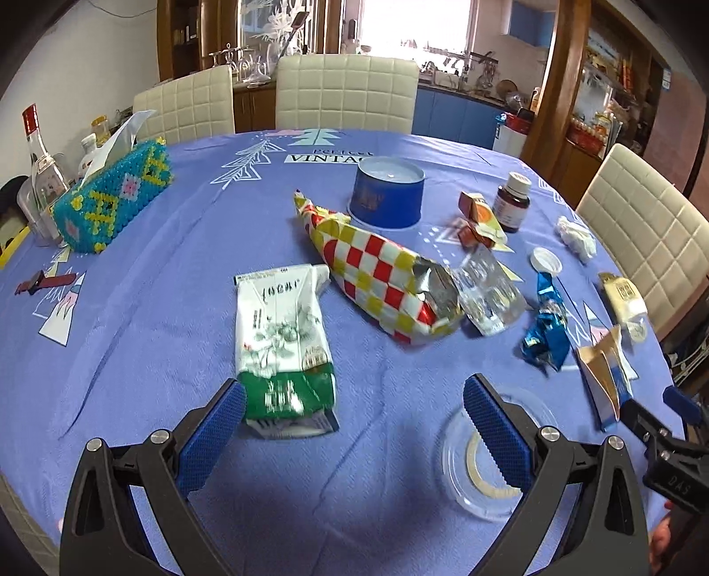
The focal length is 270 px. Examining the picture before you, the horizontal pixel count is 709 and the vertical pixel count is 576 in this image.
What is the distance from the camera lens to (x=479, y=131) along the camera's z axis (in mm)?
2492

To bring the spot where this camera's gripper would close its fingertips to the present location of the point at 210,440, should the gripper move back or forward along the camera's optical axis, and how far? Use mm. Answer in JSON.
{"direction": "back", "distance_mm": 55}

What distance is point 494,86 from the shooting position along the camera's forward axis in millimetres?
2294

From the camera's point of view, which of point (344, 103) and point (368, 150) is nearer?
point (368, 150)

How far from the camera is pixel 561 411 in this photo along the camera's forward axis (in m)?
0.15

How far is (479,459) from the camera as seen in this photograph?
5.24 inches

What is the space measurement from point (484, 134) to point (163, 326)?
3501 mm

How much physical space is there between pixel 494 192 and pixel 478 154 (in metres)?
0.21

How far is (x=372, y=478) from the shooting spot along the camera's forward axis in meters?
0.13

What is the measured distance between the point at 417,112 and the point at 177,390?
10.596ft

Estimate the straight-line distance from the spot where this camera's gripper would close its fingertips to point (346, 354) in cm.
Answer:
4.8

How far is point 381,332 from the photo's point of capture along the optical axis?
19.1 cm

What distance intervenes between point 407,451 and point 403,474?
0.047ft

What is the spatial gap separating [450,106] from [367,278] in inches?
126.60

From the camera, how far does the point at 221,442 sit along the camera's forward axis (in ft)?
0.27

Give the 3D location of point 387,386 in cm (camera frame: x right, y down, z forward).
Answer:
(2.1, 5.3, 16.6)

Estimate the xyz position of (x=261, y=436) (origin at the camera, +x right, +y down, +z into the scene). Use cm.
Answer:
(-5.4, 7.9, 13.9)

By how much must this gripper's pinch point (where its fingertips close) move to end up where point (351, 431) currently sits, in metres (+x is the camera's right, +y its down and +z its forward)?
(-0.001, 0.041, 0.015)

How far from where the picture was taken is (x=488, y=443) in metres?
0.08

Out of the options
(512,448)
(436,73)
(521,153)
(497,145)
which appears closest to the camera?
(512,448)

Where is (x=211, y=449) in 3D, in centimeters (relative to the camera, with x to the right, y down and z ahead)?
(-4.9, 5.1, 7.5)

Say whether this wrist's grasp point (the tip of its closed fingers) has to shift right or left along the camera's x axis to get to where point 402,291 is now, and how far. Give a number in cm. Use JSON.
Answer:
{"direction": "right", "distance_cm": 3.0}

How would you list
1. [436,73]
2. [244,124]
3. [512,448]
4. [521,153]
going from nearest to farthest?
[512,448]
[244,124]
[521,153]
[436,73]

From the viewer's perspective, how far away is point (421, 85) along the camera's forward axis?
222.7cm

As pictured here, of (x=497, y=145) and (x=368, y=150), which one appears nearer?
(x=368, y=150)

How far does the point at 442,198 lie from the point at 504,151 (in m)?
1.99

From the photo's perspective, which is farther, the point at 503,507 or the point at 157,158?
the point at 157,158
